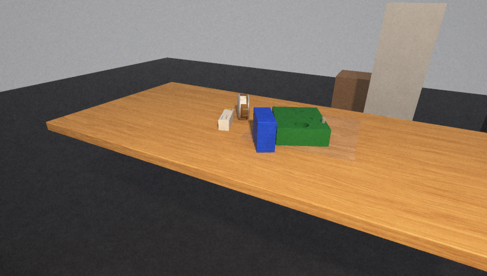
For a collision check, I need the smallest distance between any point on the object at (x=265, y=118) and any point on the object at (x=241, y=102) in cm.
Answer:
8.9
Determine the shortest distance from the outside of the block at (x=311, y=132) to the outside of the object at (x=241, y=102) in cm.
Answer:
7.3
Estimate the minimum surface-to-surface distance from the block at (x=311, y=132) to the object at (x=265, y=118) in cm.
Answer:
1.0
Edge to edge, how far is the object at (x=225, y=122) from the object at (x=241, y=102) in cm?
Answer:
1.3
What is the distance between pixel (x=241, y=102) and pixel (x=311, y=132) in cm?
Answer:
25.3
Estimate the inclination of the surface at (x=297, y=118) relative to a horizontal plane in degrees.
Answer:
0
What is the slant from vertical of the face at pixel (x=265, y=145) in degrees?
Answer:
0
